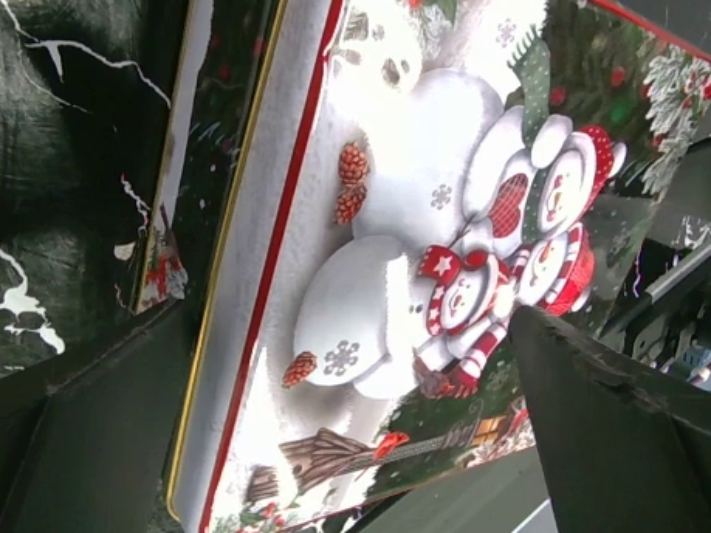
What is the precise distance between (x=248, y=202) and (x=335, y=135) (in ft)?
0.078

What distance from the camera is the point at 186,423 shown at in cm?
15.3

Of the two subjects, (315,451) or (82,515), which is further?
(315,451)

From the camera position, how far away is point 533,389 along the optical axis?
5.46 inches

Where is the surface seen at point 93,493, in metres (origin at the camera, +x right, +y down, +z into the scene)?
(-0.042, 0.037, 0.099)

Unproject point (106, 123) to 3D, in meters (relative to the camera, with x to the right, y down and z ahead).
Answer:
(-0.068, -0.039, 0.163)

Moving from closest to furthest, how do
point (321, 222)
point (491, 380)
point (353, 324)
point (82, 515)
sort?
point (82, 515) < point (321, 222) < point (353, 324) < point (491, 380)

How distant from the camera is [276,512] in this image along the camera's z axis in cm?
17.3

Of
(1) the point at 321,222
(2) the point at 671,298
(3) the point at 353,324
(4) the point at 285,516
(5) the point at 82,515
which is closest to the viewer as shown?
(5) the point at 82,515

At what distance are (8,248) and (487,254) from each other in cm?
13.3

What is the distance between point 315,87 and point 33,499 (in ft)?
0.277

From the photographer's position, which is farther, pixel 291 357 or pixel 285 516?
pixel 285 516

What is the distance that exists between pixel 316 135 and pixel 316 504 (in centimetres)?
11.4

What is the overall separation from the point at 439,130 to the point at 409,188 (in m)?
0.015

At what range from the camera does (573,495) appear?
0.372 ft

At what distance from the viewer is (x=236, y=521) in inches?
6.42

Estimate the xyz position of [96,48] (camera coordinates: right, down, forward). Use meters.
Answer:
(-0.067, -0.057, 0.154)

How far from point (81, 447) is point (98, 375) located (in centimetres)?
1.1

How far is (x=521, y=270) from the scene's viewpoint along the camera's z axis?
0.194 metres

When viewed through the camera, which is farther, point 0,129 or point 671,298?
point 671,298

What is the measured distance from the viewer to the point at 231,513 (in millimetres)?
161

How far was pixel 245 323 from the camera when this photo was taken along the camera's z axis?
138 millimetres

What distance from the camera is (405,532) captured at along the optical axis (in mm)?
342
